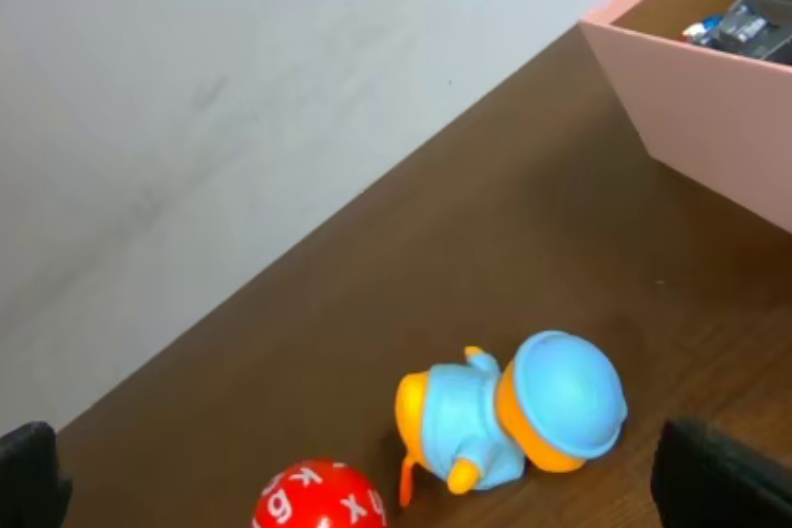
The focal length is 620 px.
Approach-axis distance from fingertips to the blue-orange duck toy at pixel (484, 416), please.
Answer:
142 mm
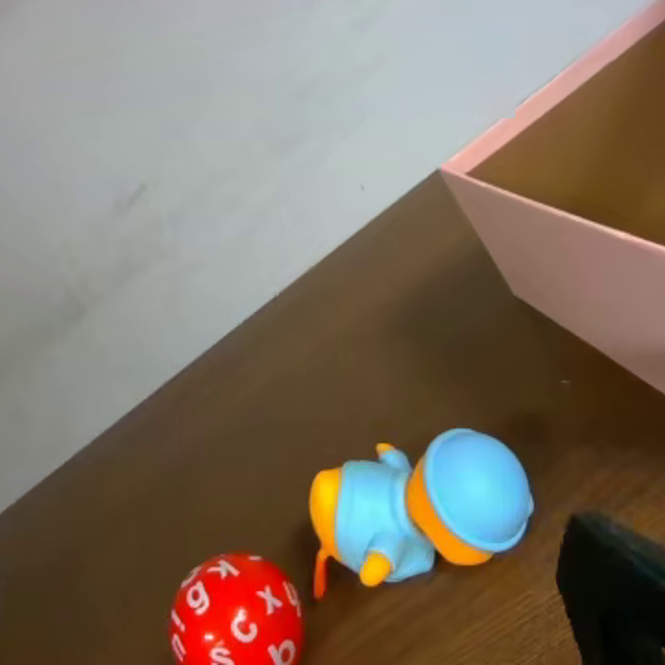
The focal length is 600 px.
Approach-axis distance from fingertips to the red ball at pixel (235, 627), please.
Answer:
107 mm
